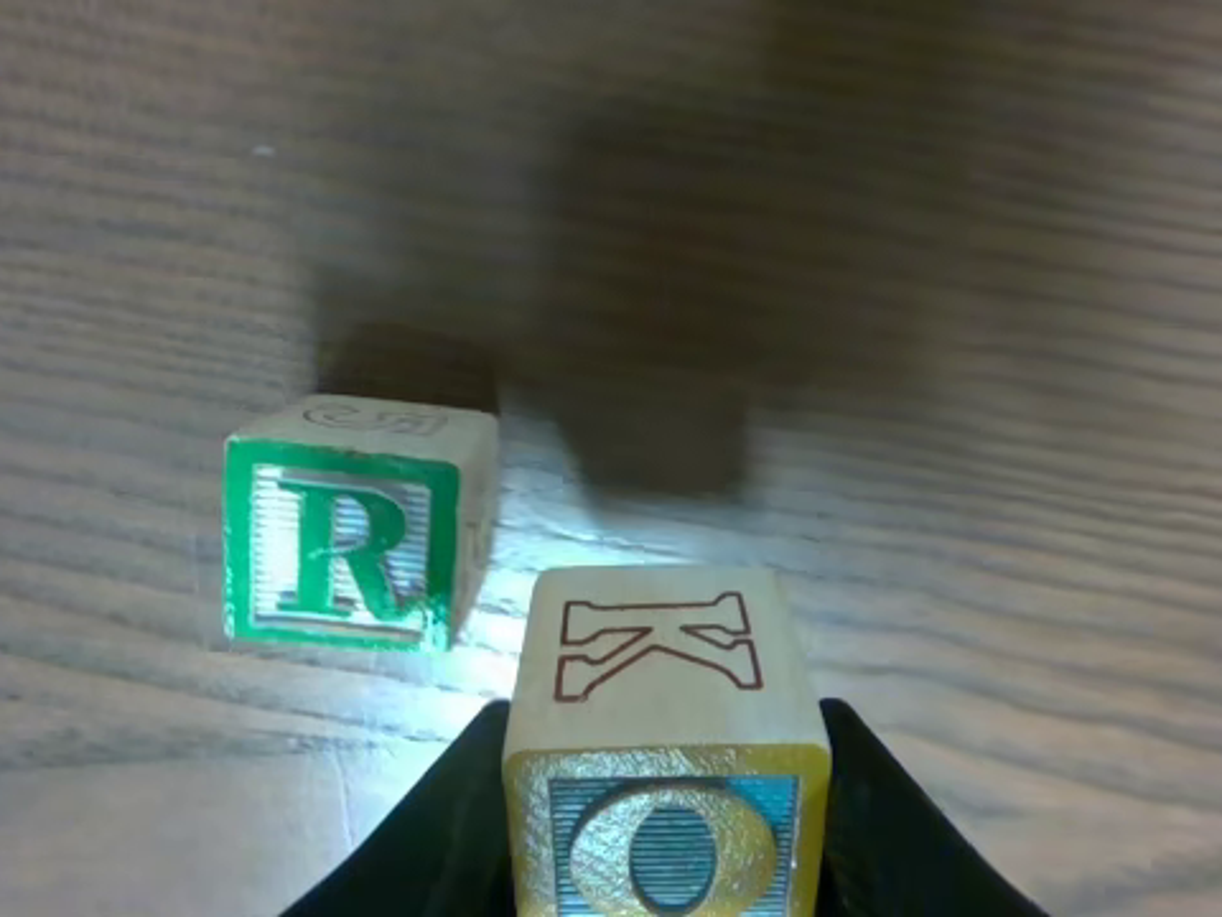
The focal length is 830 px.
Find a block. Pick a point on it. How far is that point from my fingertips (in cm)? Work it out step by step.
Where the fingertips would meet: at (642, 752), depth ≈ 9.5 cm
Block: at (663, 750), depth ≈ 7.4 cm
Forward = object depth - fingertip depth = 7.4 - 9.5 = -2.1 cm
Right of the fingertips ≈ 0.2 cm
Down from the fingertips ≈ -0.8 cm
Total distance = √(forward² + right² + down²) = √((-2.1)² + 0.2² + (-0.8)²) = 2.3 cm
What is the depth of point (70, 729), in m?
0.145
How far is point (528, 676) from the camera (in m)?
0.083
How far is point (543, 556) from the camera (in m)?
0.139
